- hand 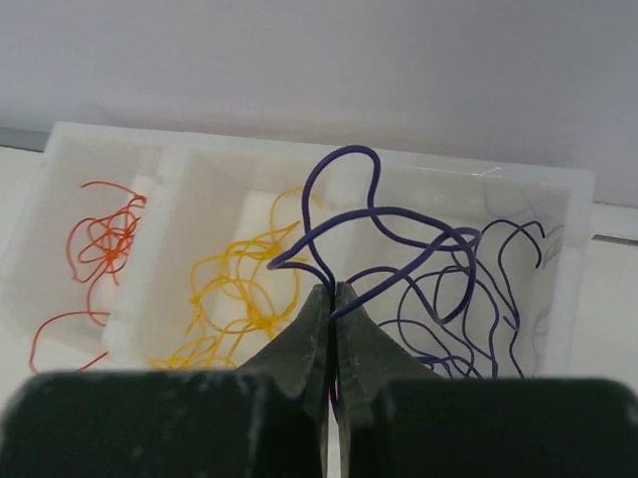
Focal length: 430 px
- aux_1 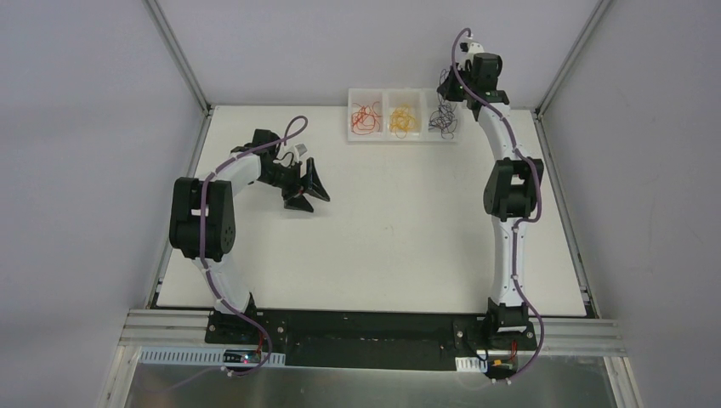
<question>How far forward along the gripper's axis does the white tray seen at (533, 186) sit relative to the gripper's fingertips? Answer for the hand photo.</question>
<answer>7.6 cm</answer>
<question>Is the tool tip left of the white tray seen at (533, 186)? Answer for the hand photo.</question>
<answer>yes</answer>
